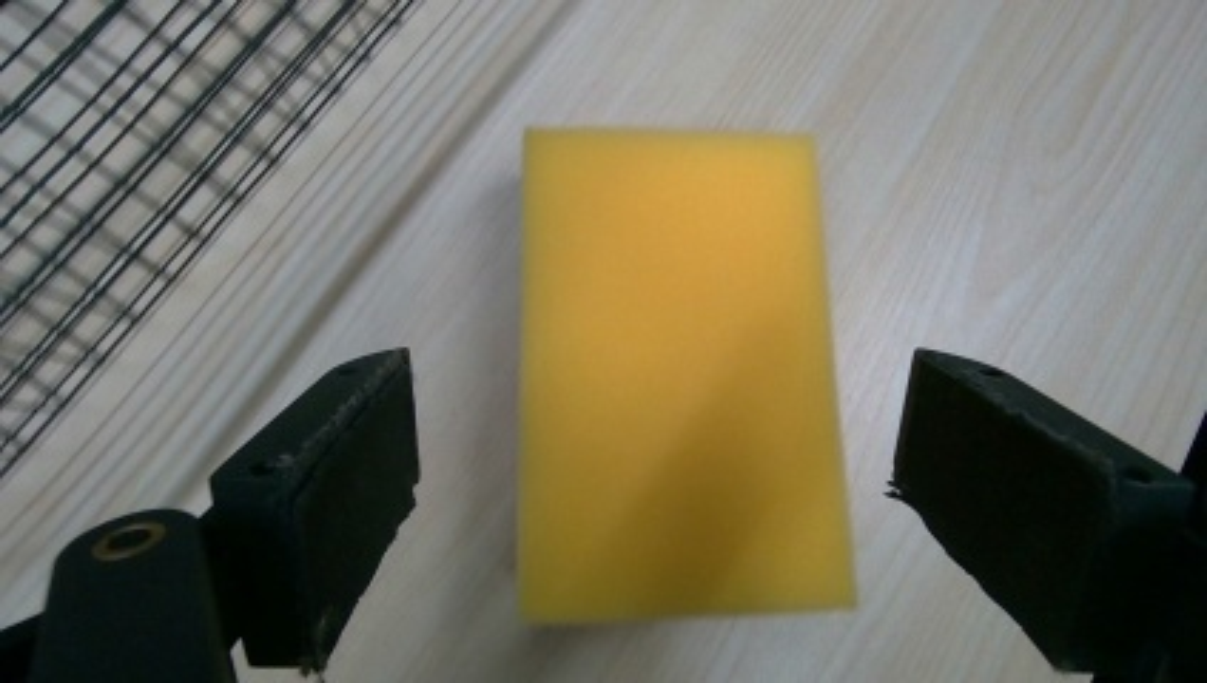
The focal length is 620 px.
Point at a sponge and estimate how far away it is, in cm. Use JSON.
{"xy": [681, 371], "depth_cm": 12.8}
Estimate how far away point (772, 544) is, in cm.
12.1
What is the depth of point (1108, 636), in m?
0.066
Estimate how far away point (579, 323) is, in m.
0.129
